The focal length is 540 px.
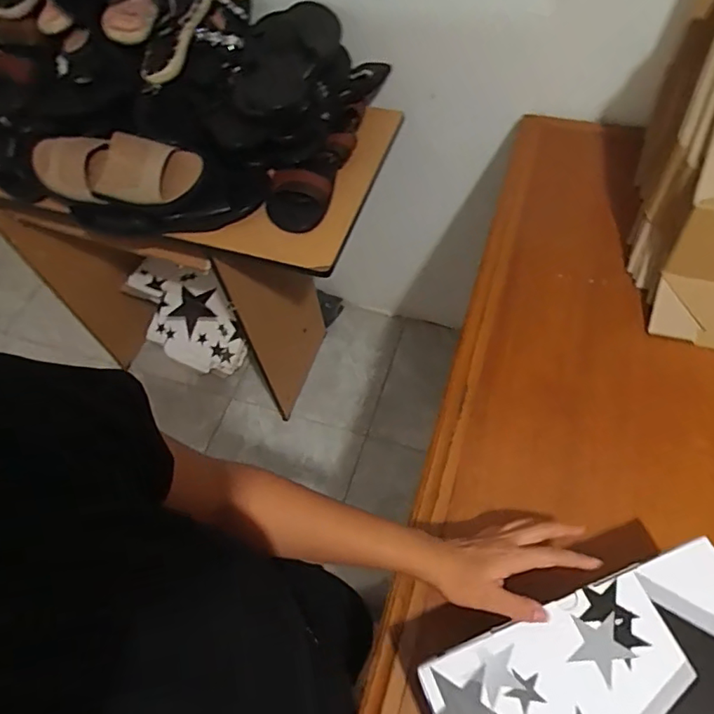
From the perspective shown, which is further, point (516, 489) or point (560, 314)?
point (560, 314)

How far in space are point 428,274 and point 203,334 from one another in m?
0.633

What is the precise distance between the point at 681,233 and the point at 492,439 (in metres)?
0.334

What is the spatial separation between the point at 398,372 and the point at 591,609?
1.133 m

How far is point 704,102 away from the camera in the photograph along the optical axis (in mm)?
624

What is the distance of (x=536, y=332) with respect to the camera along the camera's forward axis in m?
0.728

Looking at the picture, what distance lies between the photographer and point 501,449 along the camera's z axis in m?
0.640

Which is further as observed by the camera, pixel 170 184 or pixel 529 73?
pixel 529 73

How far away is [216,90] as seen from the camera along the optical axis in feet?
2.861

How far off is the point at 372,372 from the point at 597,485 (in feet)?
3.326

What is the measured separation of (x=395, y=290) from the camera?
5.668ft

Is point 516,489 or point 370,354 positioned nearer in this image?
point 516,489

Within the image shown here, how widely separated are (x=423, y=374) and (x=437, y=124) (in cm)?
80.5

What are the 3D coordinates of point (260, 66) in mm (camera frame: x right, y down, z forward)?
(-151, -454, 850)

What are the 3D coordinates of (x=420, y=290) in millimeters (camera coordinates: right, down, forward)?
(184, -192, 1578)

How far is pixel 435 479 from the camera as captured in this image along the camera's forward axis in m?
0.634

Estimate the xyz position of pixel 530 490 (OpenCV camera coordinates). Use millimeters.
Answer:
(198, 152, 620)

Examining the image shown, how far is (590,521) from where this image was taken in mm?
604

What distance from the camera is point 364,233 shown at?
6.258 ft

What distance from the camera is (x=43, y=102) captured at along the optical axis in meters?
0.987

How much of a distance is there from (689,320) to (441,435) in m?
0.355

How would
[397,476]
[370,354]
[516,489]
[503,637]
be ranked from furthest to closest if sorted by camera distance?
[370,354]
[397,476]
[516,489]
[503,637]

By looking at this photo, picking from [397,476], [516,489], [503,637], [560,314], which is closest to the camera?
[503,637]
